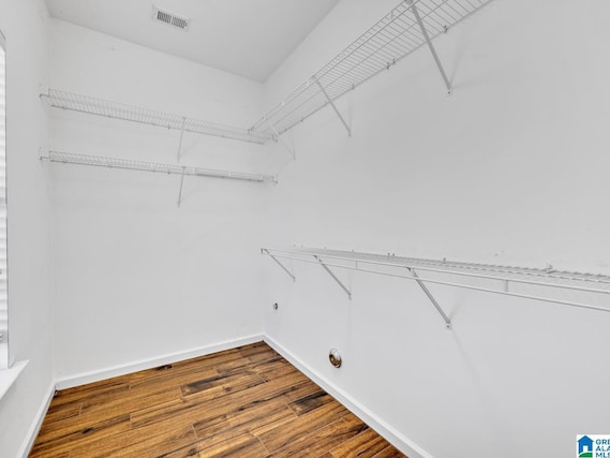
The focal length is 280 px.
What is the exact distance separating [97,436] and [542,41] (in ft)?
8.81

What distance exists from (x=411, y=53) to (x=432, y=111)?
0.33 metres

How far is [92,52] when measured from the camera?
2.02m

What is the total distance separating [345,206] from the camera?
1.81m

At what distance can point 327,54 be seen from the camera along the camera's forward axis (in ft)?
6.52

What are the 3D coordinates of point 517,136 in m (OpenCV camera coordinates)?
(0.77, -0.33, 1.05)

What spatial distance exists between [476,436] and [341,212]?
1.24 m

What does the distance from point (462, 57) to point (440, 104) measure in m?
0.19

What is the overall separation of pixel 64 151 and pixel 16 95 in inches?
29.9

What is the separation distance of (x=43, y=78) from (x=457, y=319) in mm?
2722

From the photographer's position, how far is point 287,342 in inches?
96.2

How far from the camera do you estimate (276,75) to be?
2.60m

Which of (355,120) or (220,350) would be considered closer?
(355,120)

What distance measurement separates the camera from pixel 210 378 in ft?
6.92

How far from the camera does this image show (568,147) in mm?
941

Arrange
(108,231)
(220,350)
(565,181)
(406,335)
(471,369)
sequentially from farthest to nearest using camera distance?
(220,350) → (108,231) → (406,335) → (471,369) → (565,181)

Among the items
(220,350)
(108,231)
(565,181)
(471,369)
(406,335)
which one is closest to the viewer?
(565,181)

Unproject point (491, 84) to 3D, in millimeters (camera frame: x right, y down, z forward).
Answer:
(717, -559, 1121)

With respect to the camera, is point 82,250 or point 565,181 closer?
point 565,181

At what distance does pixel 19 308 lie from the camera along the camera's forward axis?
1295mm

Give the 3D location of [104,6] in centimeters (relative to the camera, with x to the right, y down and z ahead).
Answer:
(-133, -148, 182)

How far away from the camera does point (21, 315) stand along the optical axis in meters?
1.32
